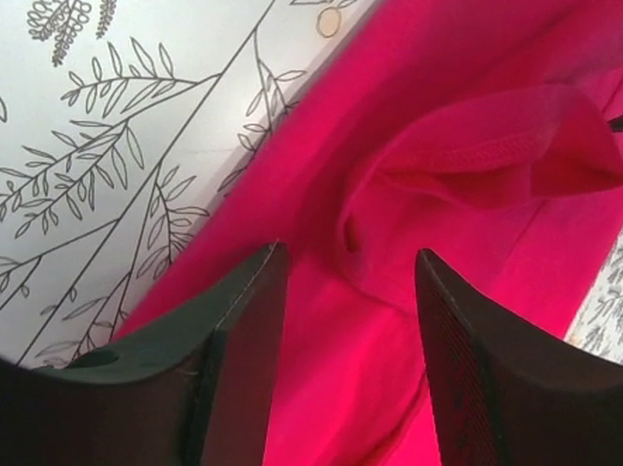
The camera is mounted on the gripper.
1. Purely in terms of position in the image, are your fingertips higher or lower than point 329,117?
Lower.
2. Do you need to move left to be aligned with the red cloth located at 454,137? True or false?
False.
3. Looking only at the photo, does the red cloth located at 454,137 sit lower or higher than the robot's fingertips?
Higher.
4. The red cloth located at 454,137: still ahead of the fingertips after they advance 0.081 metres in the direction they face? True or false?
False.
